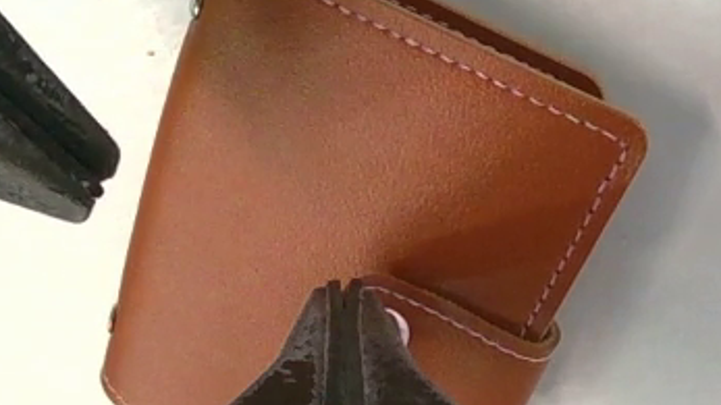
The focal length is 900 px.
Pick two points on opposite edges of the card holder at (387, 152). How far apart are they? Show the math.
Physical size ≈ 8.0 cm
Edges: (154, 152), (557, 339)
Size in pixels = √((557 - 154)² + (339 - 152)²) = 444 px
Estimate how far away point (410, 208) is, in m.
0.149
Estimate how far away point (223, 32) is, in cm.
15.2
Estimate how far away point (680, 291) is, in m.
0.152
